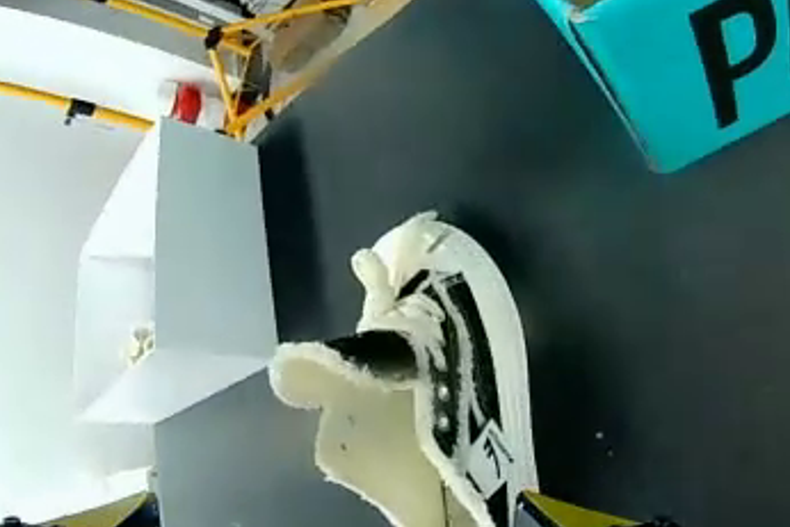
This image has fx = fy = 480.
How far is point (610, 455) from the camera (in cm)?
24.8
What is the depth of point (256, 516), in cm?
51.2
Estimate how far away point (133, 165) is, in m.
0.575
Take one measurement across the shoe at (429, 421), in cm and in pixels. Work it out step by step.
Real size ≈ 14.4 cm
Edge pixels: (356, 491), (522, 335)
Size in pixels = √((522 − 356)² + (491 − 335)²) = 228 px
